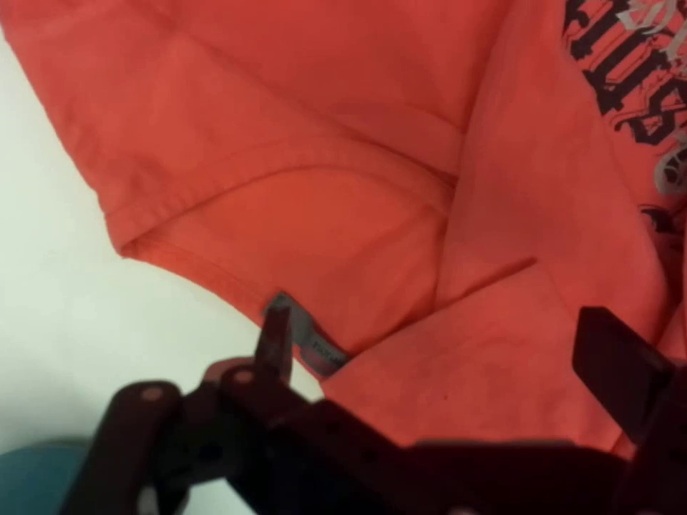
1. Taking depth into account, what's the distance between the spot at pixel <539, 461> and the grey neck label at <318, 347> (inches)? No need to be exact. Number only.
5
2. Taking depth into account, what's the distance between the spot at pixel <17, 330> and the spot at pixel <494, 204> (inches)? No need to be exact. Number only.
8
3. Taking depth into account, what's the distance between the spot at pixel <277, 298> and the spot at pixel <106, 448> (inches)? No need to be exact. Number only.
5
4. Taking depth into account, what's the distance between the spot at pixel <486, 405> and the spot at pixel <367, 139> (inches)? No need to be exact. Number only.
5
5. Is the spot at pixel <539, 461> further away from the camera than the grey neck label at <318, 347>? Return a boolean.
False
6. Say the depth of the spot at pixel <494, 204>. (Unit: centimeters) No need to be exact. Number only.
21
